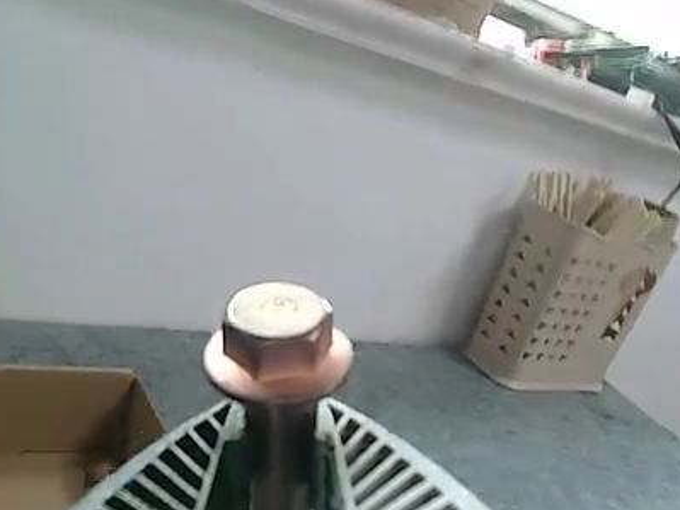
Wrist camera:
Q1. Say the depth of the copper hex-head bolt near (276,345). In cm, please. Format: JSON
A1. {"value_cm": 10.5}

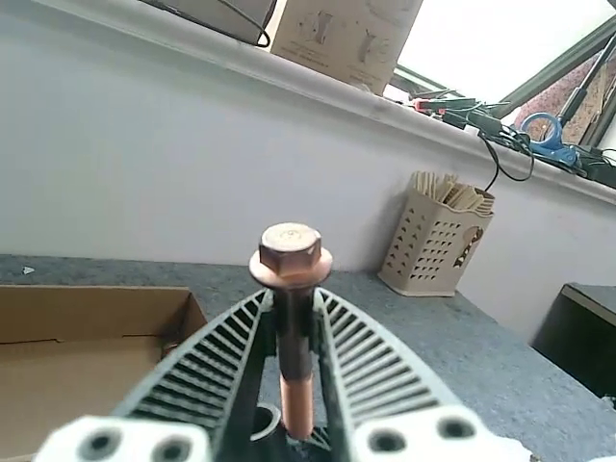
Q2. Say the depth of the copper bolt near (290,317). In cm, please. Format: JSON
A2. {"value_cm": 11.9}

